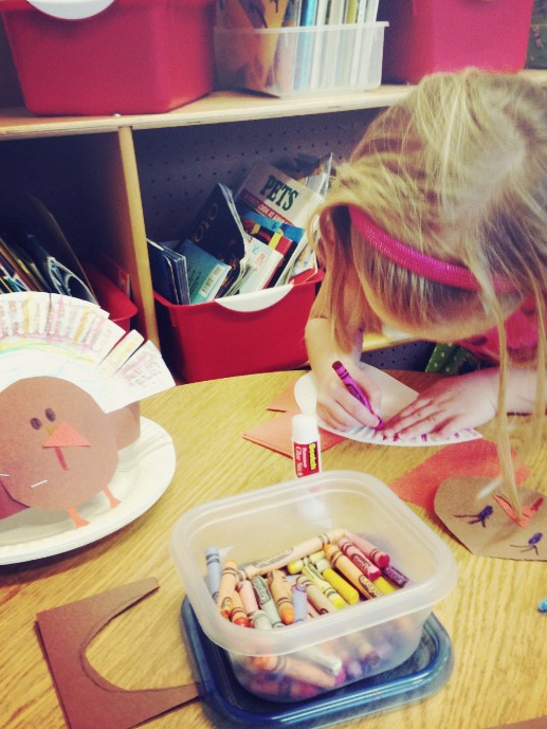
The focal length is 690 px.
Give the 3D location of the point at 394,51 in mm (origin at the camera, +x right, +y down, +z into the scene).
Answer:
(276, -715, 1562)

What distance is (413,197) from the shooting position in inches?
28.6

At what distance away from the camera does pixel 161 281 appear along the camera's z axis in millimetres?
1446

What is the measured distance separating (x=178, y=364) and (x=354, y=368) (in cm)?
55

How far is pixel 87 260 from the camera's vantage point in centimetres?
159

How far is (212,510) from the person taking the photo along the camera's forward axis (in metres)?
0.66

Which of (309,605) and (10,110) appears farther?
(10,110)

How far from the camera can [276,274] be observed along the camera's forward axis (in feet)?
4.90

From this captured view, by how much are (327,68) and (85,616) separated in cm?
117

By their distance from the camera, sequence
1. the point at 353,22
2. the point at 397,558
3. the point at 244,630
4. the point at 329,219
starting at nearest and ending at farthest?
the point at 244,630, the point at 397,558, the point at 329,219, the point at 353,22

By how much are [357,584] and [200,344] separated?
0.91 metres

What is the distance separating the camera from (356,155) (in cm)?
86

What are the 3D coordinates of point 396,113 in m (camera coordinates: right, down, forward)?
(0.15, -0.30, 0.83)

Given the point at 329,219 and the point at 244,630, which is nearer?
the point at 244,630

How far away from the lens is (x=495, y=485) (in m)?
0.77

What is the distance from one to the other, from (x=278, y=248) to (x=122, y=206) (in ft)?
1.12

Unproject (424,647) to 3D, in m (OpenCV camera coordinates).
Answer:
(0.13, 0.24, 0.58)

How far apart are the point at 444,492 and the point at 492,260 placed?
0.26m

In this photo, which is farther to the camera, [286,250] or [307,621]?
[286,250]

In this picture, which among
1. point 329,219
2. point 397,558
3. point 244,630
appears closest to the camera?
point 244,630

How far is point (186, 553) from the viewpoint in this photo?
23.4 inches

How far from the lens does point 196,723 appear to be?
1.73ft

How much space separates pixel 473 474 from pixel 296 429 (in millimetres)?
230
